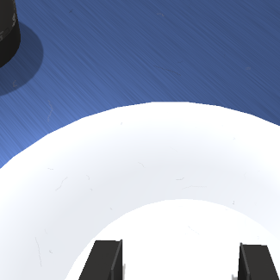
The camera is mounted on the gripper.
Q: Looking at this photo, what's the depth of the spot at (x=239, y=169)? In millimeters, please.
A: 167 mm
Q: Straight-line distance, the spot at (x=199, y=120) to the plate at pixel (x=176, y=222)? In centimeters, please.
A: 4.3 cm
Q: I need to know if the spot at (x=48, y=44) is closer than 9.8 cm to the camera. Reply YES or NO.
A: NO
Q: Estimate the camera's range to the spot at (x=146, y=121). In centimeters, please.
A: 16.6 cm
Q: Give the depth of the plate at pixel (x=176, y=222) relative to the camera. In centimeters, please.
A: 15.9 cm
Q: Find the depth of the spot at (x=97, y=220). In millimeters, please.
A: 155 mm
